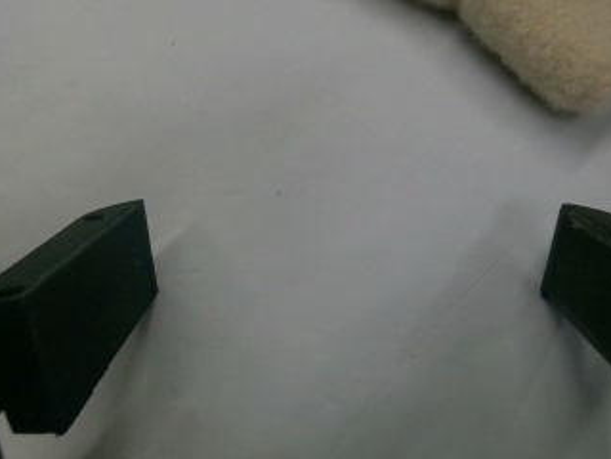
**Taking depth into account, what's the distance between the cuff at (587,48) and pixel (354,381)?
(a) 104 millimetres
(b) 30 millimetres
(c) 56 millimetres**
a

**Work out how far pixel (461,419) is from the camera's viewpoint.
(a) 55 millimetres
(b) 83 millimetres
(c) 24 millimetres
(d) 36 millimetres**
b

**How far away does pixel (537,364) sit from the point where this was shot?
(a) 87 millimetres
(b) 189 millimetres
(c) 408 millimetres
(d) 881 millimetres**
a

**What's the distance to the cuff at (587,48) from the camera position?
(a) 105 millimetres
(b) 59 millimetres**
a

